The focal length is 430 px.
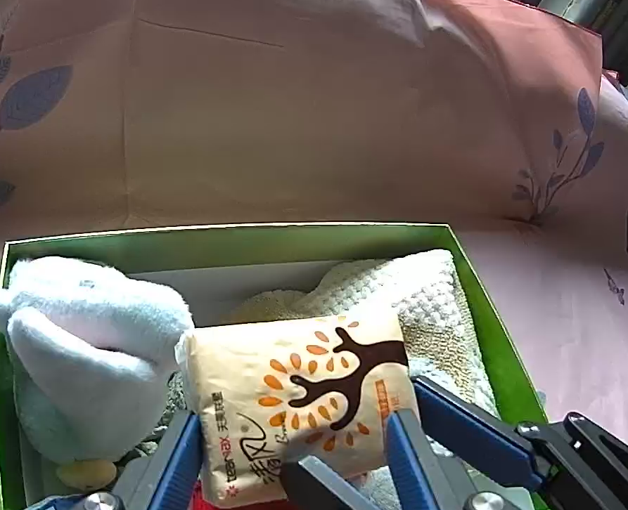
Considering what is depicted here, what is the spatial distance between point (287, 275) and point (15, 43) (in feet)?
0.826

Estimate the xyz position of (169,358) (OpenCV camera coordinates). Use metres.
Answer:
(-0.055, 0.038, 0.154)

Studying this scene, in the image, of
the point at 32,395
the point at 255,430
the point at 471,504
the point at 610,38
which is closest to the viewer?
the point at 471,504

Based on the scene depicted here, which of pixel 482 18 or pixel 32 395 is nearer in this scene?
pixel 32 395

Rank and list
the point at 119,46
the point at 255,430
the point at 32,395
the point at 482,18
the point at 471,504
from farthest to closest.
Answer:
the point at 482,18, the point at 119,46, the point at 32,395, the point at 255,430, the point at 471,504

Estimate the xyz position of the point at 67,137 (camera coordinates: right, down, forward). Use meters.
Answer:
(-0.180, -0.093, 0.275)

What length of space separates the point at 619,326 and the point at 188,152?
0.520 metres

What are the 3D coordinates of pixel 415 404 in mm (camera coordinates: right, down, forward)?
(33, 48, 132)

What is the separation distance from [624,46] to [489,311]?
1176 millimetres

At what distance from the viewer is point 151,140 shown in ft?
1.002

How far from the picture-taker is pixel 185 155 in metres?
0.323

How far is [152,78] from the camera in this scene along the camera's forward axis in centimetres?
27.8

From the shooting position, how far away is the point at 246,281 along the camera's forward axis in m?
0.249

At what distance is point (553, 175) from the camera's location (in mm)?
459

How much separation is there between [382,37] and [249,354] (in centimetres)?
31.1

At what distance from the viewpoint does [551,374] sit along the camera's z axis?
1.087 ft

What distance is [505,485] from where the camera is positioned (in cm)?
11.7

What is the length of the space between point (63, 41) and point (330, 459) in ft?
0.985

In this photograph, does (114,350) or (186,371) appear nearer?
(186,371)

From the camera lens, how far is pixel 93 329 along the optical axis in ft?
0.448

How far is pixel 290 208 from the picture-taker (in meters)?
0.379

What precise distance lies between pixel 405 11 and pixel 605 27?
0.951 meters

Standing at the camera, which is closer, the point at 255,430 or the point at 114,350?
the point at 255,430
